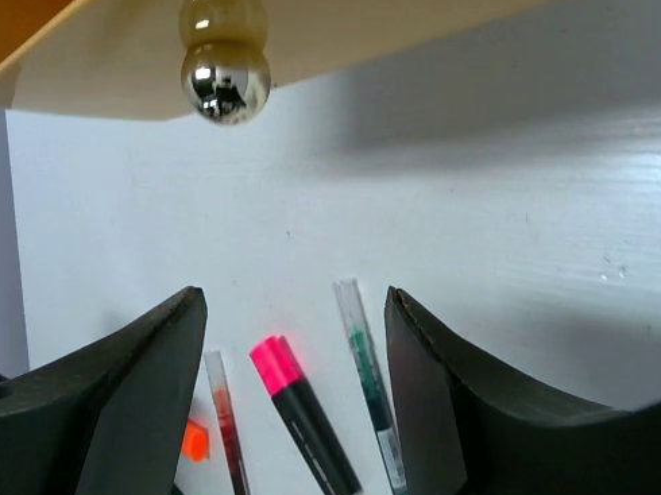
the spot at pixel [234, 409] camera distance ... 0.39 m
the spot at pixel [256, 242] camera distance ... 0.35 m
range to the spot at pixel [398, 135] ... 0.26 m
